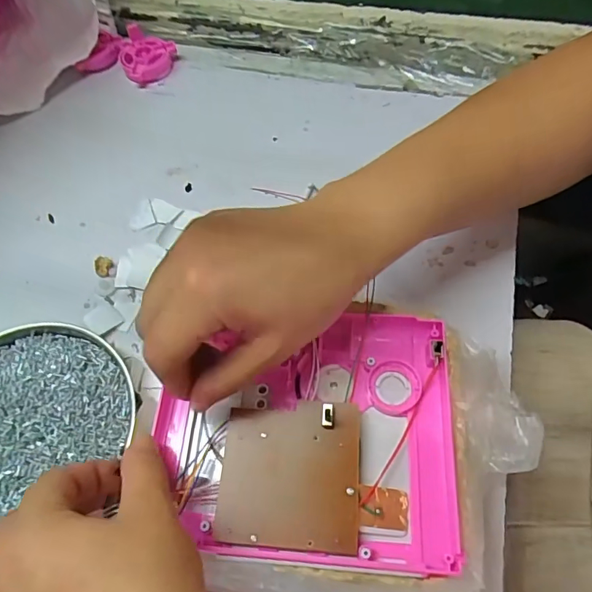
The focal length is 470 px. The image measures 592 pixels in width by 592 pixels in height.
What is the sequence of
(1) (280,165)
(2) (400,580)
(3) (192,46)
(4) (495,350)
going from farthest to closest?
1. (3) (192,46)
2. (1) (280,165)
3. (4) (495,350)
4. (2) (400,580)

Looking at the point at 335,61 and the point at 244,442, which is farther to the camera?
the point at 335,61

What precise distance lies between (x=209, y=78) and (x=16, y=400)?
34.0 centimetres

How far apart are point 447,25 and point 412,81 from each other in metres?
0.073

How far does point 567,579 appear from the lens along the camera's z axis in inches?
12.53

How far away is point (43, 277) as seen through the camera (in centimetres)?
36.3

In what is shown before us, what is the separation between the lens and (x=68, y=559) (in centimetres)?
16.8

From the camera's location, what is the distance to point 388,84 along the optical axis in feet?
1.447

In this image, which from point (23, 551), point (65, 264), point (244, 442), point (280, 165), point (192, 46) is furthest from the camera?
point (192, 46)

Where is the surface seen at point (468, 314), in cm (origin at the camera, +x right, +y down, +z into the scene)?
(12.1, 1.3, 32.7)

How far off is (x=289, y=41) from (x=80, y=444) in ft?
1.367

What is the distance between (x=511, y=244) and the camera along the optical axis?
351mm

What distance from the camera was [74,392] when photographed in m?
0.295

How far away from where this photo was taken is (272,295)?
0.658 ft

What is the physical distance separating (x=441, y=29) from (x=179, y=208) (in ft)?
1.008

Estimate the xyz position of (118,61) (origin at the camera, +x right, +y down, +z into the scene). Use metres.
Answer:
(-0.174, -0.230, 0.457)

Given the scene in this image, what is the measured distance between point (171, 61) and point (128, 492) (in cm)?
41.8

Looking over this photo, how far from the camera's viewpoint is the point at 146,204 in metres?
0.390

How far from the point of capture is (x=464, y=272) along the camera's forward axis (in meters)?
0.345

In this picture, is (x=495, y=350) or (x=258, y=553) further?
(x=495, y=350)

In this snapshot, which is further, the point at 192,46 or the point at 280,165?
the point at 192,46

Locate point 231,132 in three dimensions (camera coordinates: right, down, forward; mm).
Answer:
(-59, -150, 429)

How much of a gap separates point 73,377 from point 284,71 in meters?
0.342
